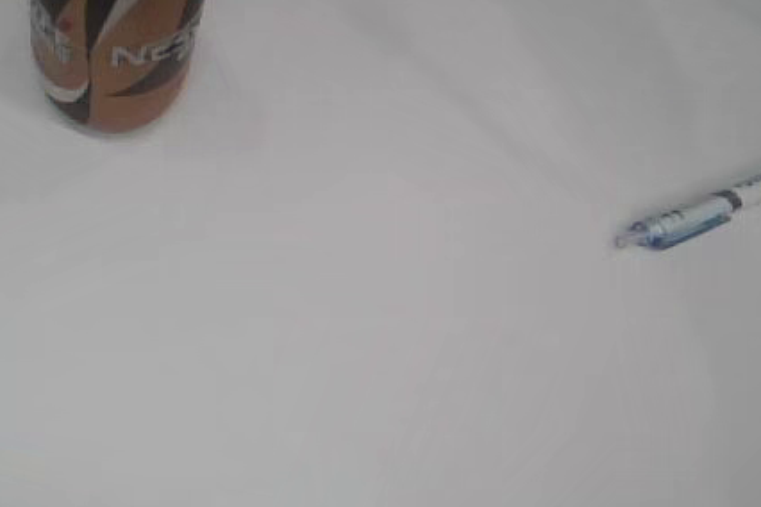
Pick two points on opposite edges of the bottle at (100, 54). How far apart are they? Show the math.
Actual span ~ 5.5 cm
Opposite edges: (33, 54), (192, 54)
Apparent span = 192 - 33 = 159 px
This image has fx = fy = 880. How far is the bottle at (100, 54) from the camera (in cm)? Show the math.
Distance = focal length * actual span / apparent span = 880 * 5.5 / 159 = 30.4 cm
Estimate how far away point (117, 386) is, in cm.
32.6
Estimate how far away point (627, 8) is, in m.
0.410
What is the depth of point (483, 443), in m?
0.356
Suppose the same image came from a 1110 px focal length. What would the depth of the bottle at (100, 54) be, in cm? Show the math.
Distance = focal length * actual span / apparent span = 1110 * 5.5 / 159 = 38.4 cm
